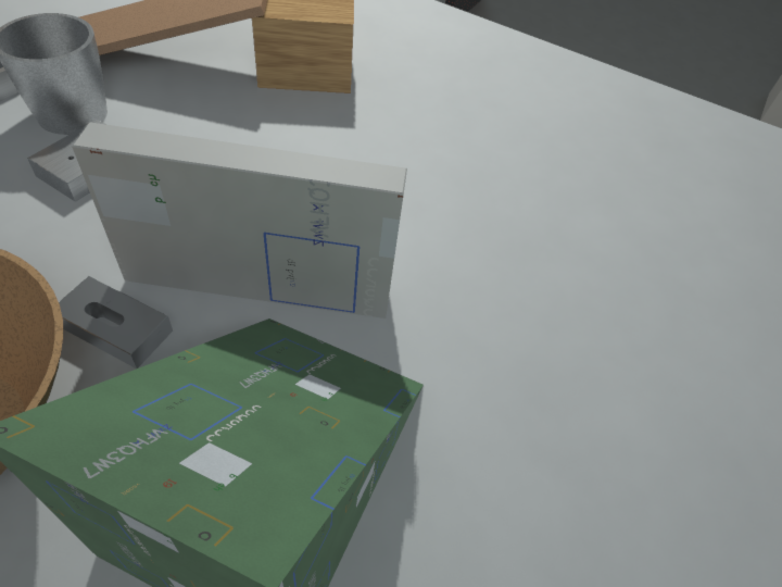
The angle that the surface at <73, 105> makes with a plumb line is 8°.
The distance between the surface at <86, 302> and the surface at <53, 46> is 25.6 cm.
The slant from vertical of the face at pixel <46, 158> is 90°.
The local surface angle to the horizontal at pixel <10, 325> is 61°.
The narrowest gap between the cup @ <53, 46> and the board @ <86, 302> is 17.0 cm.
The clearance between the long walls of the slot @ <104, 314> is 1.0 cm.
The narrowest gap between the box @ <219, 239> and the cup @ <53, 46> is 14.6 cm.
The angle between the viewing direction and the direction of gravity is 39°.
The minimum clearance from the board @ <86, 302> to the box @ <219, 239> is 1.6 cm.
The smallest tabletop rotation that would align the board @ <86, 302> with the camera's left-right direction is 27°.
